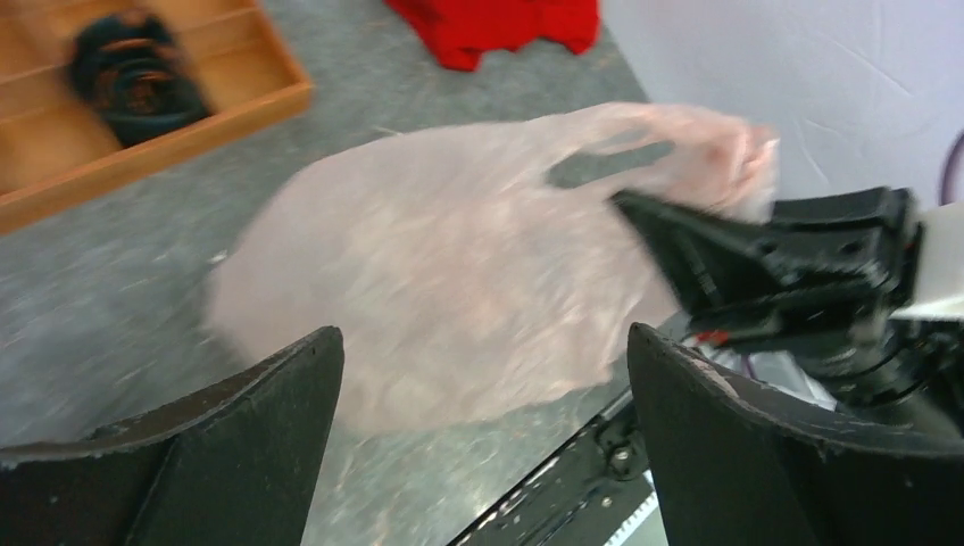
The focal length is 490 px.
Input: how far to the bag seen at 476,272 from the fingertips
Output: 5.0 inches
